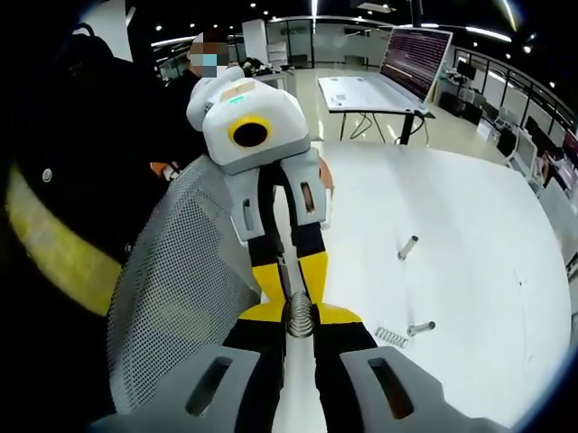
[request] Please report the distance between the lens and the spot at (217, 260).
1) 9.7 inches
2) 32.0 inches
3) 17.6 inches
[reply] 1) 9.7 inches
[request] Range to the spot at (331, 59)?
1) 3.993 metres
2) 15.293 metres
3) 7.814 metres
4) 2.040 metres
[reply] 1) 3.993 metres
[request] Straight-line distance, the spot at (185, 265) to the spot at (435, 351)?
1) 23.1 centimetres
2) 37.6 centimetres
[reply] 2) 37.6 centimetres
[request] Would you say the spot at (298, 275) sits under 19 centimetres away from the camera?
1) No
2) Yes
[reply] 1) No
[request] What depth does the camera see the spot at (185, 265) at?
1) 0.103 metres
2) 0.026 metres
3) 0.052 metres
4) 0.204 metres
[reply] 4) 0.204 metres
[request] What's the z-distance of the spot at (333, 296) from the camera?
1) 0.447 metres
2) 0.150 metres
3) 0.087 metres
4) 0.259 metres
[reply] 4) 0.259 metres
